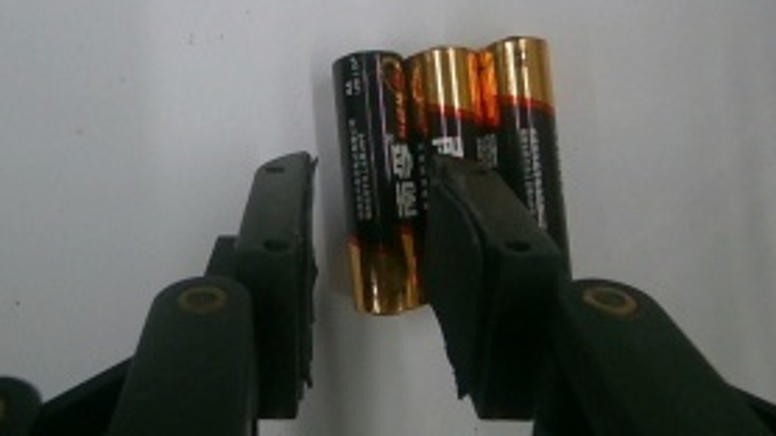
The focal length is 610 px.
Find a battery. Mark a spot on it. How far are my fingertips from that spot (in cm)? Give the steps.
Where the fingertips would meet: pixel (370, 225), depth: about 11.2 cm
Battery: pixel (375, 107), depth: about 11.7 cm
Forward = object depth - fingertip depth = 11.7 - 11.2 = 0.5 cm
Right of the fingertips: about 0.1 cm
Down from the fingertips: about -2.2 cm
Total distance = sqrt(forward^2 + right^2 + down^2) = sqrt(0.5^2 + 0.1^2 + (-2.2)^2) = 2.3 cm
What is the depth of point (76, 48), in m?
0.13
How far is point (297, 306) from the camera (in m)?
0.07
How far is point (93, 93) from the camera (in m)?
0.13
